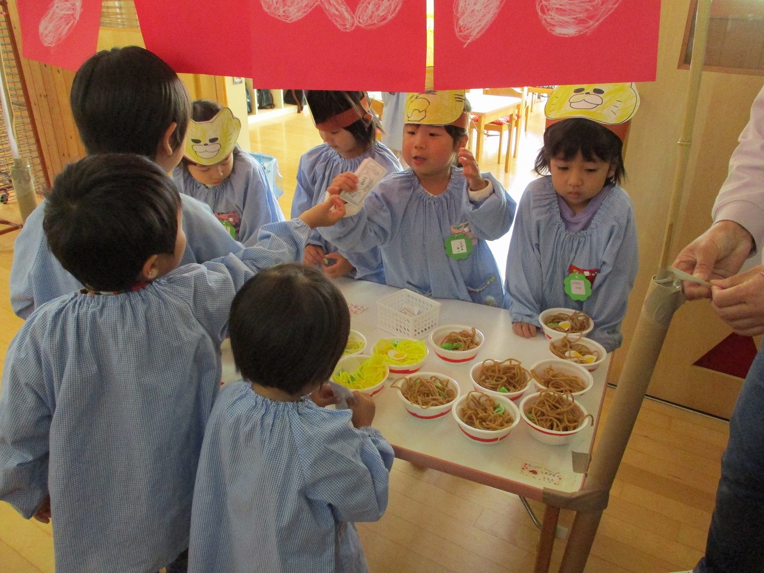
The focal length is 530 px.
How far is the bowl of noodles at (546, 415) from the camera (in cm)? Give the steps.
Opposite edges: (521, 417), (593, 417)
Actual size ~ 16.2 cm
Size in pixels = 593 - 521 = 72 px
Distance from the camera = focal length * actual size / size in pixels = 530 * 16.2 / 72 = 119.2 cm
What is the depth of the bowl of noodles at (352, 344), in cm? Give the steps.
Opposite edges: (353, 330), (344, 356)
Actual size ~ 7.7 cm
Size in pixels = sqrt((353 - 344)**2 + (356 - 330)**2) = 28 px
Distance from the camera = focal length * actual size / size in pixels = 530 * 7.7 / 28 = 145.8 cm
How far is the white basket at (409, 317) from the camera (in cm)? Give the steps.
Opposite edges: (378, 313), (439, 313)
Actual size ~ 18.2 cm
Size in pixels = 439 - 378 = 61 px
Distance from the camera = focal length * actual size / size in pixels = 530 * 18.2 / 61 = 158.1 cm
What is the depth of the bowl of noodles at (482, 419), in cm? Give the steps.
Opposite edges: (453, 416), (520, 416)
Actual size ~ 15.0 cm
Size in pixels = 520 - 453 = 67 px
Distance from the camera = focal length * actual size / size in pixels = 530 * 15.0 / 67 = 118.7 cm
